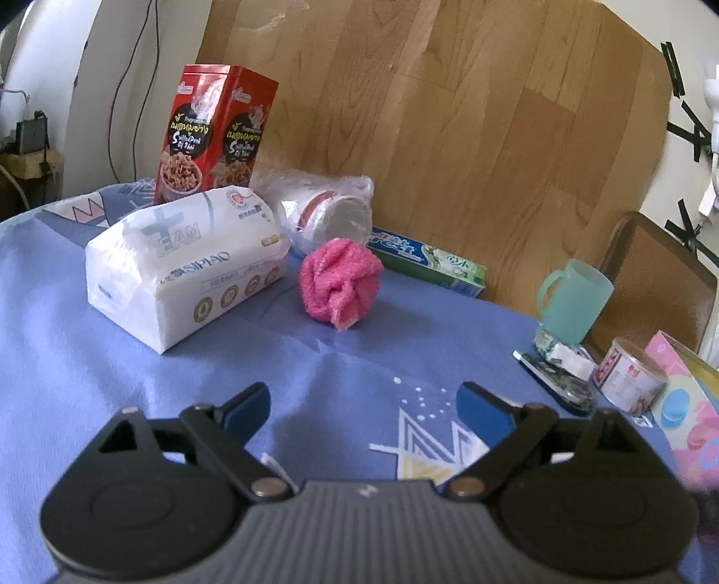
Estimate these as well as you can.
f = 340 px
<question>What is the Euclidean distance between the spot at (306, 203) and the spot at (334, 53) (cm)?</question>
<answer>25.7 cm.</answer>
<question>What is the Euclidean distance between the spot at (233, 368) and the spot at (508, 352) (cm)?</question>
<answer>25.1 cm.</answer>
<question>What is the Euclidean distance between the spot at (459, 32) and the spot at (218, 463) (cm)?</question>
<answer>52.4 cm.</answer>
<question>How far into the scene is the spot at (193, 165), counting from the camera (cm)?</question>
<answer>28.4 cm.</answer>
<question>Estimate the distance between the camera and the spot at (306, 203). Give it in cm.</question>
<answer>32.5 cm.</answer>
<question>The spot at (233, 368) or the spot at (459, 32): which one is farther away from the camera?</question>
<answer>The spot at (459, 32).</answer>
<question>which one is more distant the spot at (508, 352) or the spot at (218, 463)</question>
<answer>The spot at (508, 352).</answer>
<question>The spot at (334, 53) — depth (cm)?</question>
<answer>37.0 cm.</answer>
